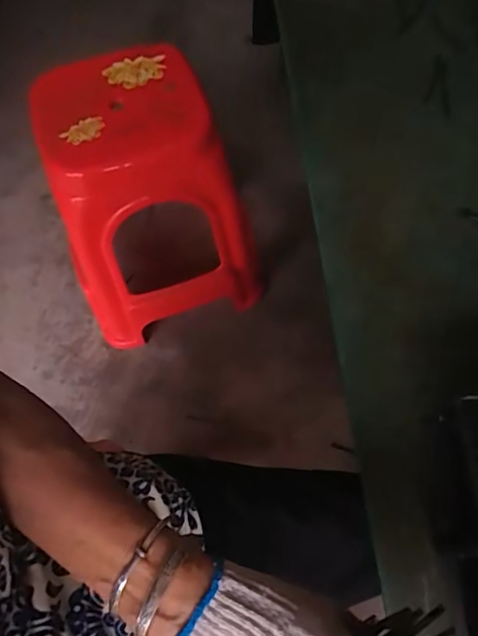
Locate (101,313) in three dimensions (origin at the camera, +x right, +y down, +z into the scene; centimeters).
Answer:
(-30.0, -0.9, 111.9)

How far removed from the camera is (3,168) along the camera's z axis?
1462 mm

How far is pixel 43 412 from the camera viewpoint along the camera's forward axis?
0.338 meters

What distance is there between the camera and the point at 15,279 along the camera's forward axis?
4.243ft

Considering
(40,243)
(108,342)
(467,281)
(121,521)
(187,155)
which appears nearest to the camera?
(121,521)

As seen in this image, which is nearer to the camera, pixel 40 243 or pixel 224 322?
pixel 224 322

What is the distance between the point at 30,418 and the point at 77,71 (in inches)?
30.72

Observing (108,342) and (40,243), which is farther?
(40,243)

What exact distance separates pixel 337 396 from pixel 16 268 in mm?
855

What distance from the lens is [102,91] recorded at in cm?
89.4

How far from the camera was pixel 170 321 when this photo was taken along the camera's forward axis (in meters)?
1.165

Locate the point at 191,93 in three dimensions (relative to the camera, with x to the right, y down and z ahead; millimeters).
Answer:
(-82, -390, 891)

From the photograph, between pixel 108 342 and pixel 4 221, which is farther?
pixel 4 221

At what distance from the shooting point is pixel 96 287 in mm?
1038

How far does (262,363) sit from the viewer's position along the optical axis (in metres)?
1.115

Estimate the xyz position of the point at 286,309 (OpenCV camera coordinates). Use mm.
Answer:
(108, -20, 1170)

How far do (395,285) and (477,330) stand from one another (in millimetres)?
85

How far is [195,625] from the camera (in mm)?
247

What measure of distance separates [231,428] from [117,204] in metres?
0.495

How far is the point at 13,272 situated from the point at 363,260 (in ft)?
3.423

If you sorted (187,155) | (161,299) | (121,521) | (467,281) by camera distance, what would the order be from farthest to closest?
1. (161,299)
2. (187,155)
3. (467,281)
4. (121,521)

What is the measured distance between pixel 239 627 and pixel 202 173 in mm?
713

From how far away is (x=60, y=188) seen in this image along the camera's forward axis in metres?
0.860
